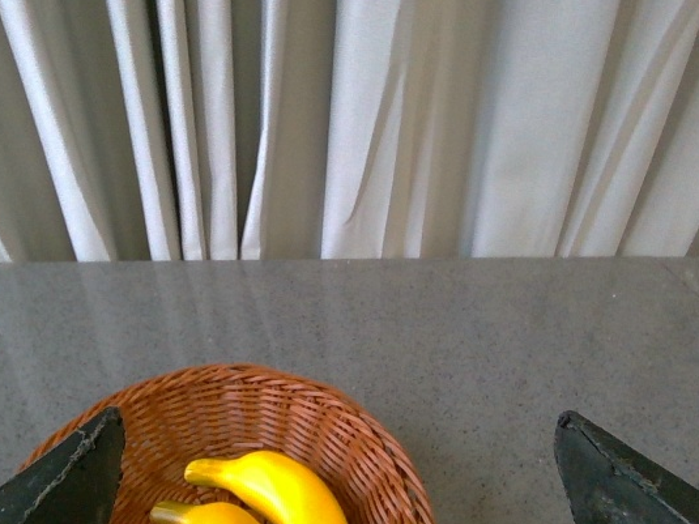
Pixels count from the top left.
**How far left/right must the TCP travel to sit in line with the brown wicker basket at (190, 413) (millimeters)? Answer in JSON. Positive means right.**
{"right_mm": -84}

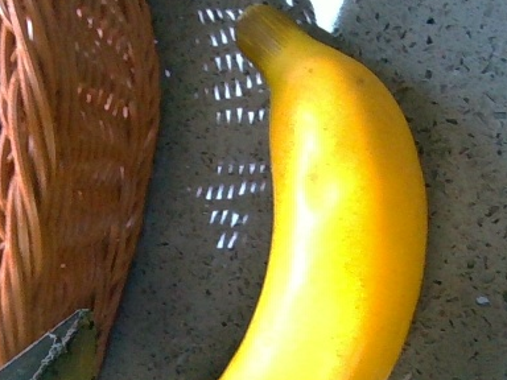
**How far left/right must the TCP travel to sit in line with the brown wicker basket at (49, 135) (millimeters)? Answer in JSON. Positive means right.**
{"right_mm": -64}

